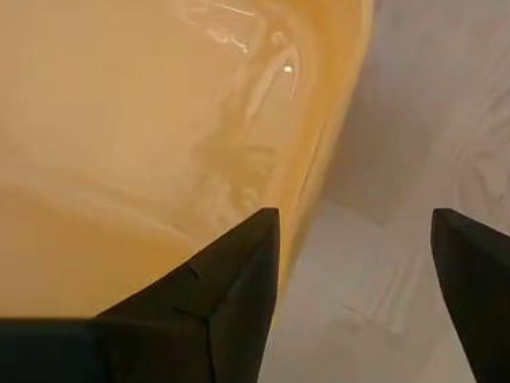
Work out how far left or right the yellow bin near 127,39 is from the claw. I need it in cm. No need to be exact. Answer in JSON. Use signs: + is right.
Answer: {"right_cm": -9}
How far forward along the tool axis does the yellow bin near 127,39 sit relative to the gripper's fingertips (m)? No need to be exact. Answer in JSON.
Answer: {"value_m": 0.09}
